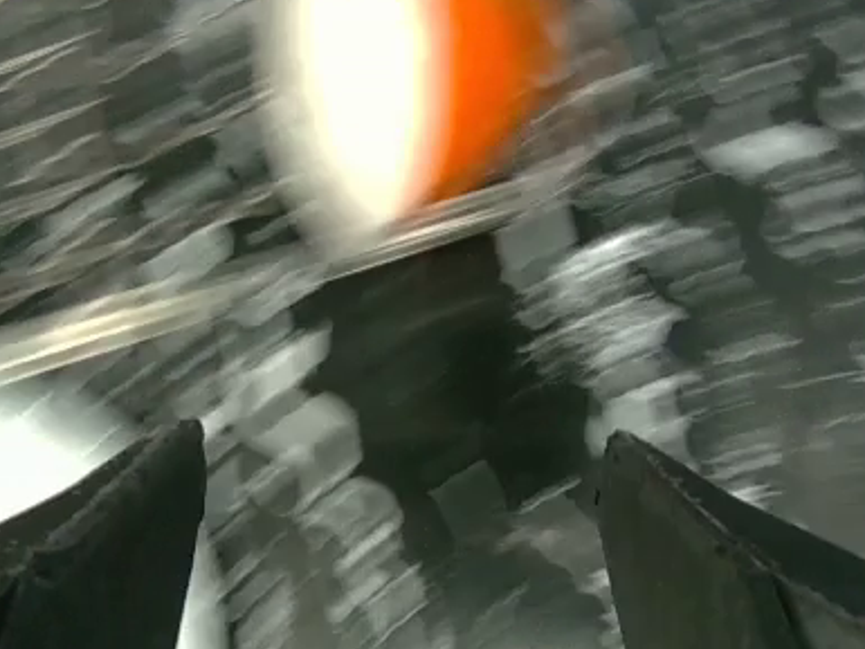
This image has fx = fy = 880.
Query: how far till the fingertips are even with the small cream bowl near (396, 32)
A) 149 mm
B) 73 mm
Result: A) 149 mm
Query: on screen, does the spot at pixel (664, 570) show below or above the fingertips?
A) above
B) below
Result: B) below
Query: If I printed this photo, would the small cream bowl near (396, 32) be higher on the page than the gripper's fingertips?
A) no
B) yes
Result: B) yes
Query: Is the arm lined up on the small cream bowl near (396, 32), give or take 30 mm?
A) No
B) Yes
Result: B) Yes
